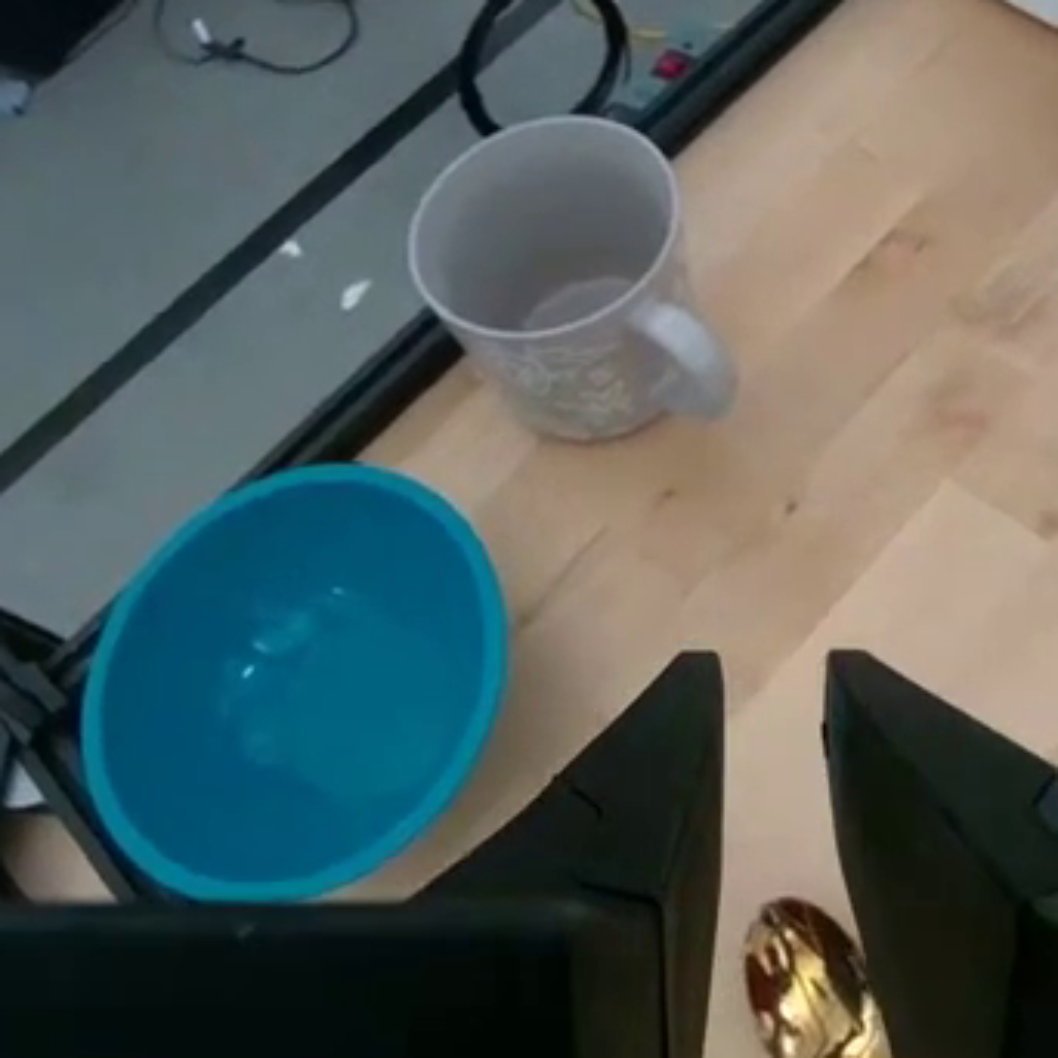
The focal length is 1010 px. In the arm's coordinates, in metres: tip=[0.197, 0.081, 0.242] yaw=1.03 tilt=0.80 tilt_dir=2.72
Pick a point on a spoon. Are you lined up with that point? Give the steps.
Spoon: at (815, 1013)
Going straight down, the gripper lands at: (805, 906)
Error right in the image ≈ 0.001 m
Error up in the image ≈ -0.031 m
Image right, in the arm's axes = (cos(yaw), sin(yaw)) = (cos(1.03), sin(1.03)) = (0.515, 0.857)
Image up, in the arm's axes = (-sin(yaw), cos(yaw)) = (-0.857, 0.515)
Move = error right × image right + error up × image up = 0.001 × (0.515, 0.857) + (-0.031) × (-0.857, 0.515) = (0.027, -0.015) m
Goal = tip + move = (0.197, 0.081) + (0.027, -0.015) = (0.224, 0.066) m
Distance to move = √(0.027² + (-0.015)²) = 0.031 m
Lined up (within 0.02 m)? 0.031 ≥ 0.02, so no
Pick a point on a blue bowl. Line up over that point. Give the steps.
Blue bowl: at (292, 697)
Going straight down, the gripper lands at: (805, 906)
Error right in the image ≈ -0.194 m
Error up in the image ≈ 0.081 m
Image right, in the arm's axes = (cos(yaw), sin(yaw)) = (cos(1.03), sin(1.03)) = (0.515, 0.857)
Image up, in the arm's axes = (-sin(yaw), cos(yaw)) = (-0.857, 0.515)
Move = error right × image right + error up × image up = -0.194 × (0.515, 0.857) + 0.081 × (-0.857, 0.515) = (-0.169, -0.125) m
Goal = tip + move = (0.197, 0.081) + (-0.169, -0.125) = (0.028, -0.044) m
Distance to move = √((-0.169)² + (-0.125)²) = 0.210 m
Lined up to begin with (within 0.02 m)? 0.210 ≥ 0.02, so no
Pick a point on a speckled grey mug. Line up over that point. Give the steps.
Speckled grey mug: at (549, 264)
Going straight down, the gripper lands at: (805, 906)
Error right in the image ≈ -0.094 m
Error up in the image ≈ 0.258 m
Image right, in the arm's axes = (cos(yaw), sin(yaw)) = (cos(1.03), sin(1.03)) = (0.515, 0.857)
Image up, in the arm's axes = (-sin(yaw), cos(yaw)) = (-0.857, 0.515)
Move = error right × image right + error up × image up = -0.094 × (0.515, 0.857) + 0.258 × (-0.857, 0.515) = (-0.270, 0.052) m
Goal = tip + move = (0.197, 0.081) + (-0.270, 0.052) = (-0.073, 0.133) m
Distance to move = √((-0.270)² + 0.052²) = 0.275 m
Lined up to begin with (within 0.02 m)? 0.275 ≥ 0.02, so no
